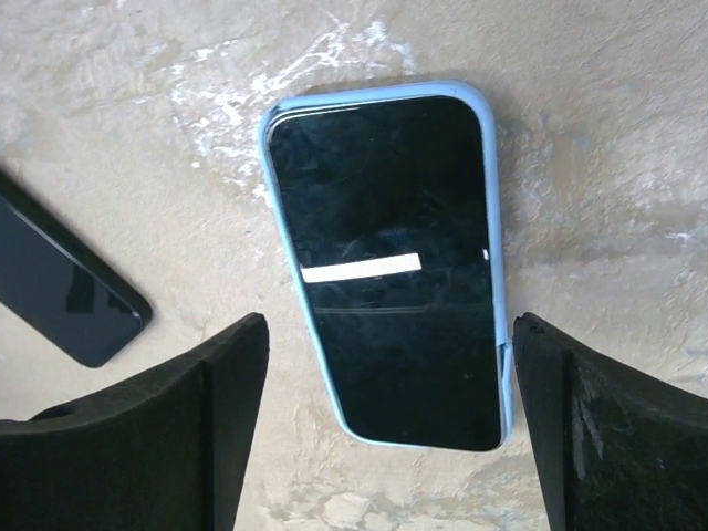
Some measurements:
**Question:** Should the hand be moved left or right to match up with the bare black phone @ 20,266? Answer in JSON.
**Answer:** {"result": "left"}

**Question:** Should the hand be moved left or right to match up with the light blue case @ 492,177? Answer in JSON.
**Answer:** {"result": "right"}

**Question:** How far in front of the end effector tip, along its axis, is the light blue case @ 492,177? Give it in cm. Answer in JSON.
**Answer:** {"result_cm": 2.8}

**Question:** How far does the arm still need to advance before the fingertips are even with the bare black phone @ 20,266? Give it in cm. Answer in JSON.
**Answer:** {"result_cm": 6.1}

